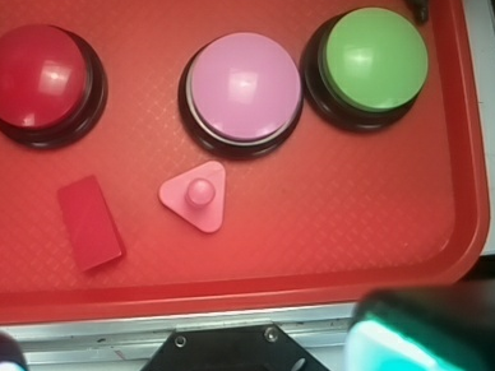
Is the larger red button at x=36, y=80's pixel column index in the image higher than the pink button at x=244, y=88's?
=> no
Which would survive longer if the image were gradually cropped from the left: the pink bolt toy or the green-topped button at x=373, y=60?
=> the green-topped button
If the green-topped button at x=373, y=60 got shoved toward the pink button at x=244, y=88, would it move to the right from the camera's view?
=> no
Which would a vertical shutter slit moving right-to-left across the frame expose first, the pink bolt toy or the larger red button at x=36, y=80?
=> the pink bolt toy
